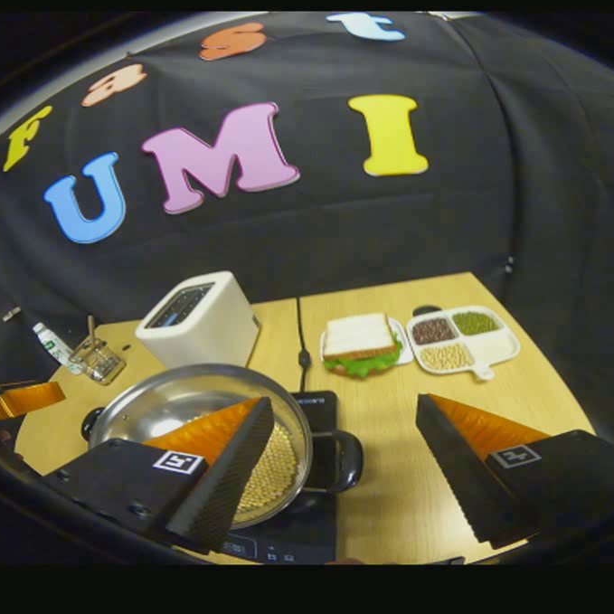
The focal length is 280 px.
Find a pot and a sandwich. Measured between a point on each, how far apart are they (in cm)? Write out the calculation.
Pot: at (192, 391), depth ≈ 29.1 cm
Sandwich: at (361, 344), depth ≈ 36.9 cm
Difference in the image plane ≈ 22.3 cm
Depth difference = 36.9 - 29.1 = 7.8 cm
Distance = √(difference in the image plane² + depth difference²) = √(22.3² + 7.8²) = 23.6 cm
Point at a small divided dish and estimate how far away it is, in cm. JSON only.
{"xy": [437, 335], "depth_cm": 40.6}
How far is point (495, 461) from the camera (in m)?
0.06
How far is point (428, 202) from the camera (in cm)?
58.6
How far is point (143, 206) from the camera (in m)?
0.51
